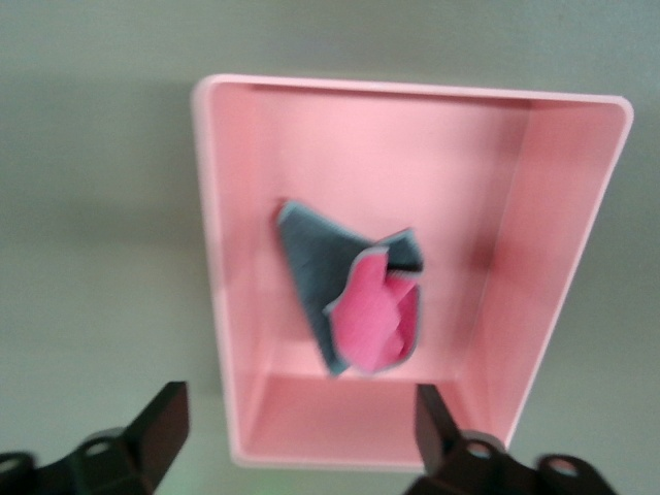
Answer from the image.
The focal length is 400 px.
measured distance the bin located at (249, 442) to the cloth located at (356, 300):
17.4 centimetres
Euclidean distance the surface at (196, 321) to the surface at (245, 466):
23.6 centimetres
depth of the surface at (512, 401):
33.6 centimetres
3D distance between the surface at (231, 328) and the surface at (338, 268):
10.8 centimetres
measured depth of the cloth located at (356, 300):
32.4 centimetres
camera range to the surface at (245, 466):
51.4 centimetres
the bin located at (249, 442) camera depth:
36.7 centimetres
